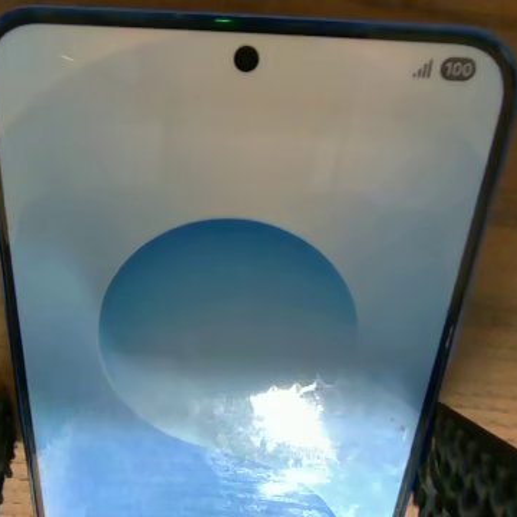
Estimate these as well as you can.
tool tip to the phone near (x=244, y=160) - 5.6 centimetres
